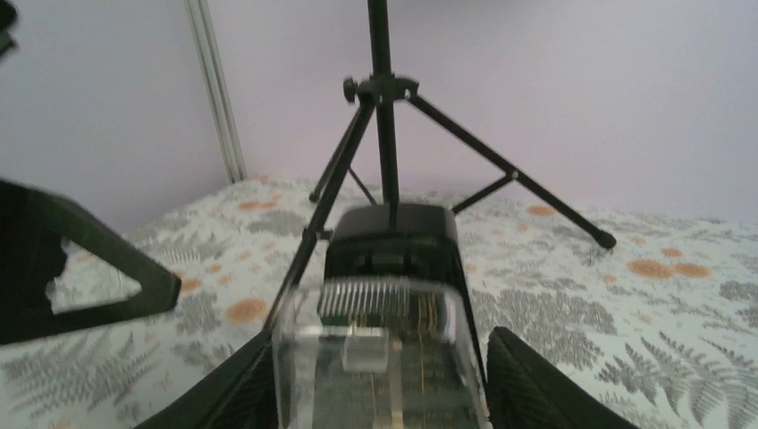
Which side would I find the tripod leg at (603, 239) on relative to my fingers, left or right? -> Right.
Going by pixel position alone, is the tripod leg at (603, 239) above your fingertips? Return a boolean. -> True.
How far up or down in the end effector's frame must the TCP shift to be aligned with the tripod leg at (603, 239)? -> 14.7 cm down.
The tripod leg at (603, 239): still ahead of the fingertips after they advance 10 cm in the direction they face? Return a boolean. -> True
